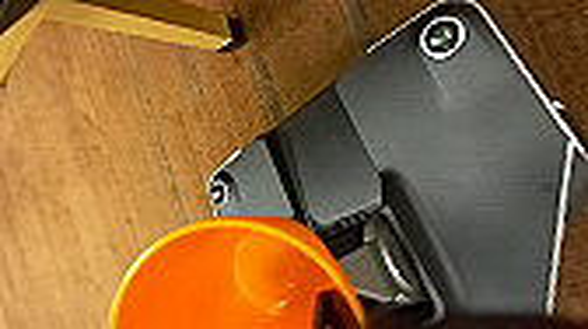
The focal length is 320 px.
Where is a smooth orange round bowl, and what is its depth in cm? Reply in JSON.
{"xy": [239, 271], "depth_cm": 16.8}
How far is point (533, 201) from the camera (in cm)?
39.3
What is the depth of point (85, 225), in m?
1.778
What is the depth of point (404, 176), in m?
0.478
